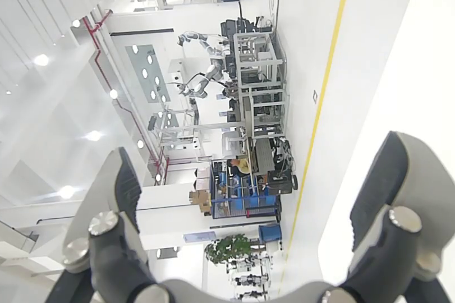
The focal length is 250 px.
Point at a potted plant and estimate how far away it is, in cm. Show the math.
Location: (235, 246)
Endpoints: (205, 256), (249, 241)
Apparent span = sqrt((249 - 205)^2 + (256 - 241)^2) = 46 px
Actual span: about 109.6 cm
Distance from the camera = focal length * actual span / apparent span = 250 * 109.6 / 46 = 595.7 cm
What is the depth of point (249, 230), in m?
5.912
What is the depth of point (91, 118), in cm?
613.6
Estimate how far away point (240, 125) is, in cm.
472.3
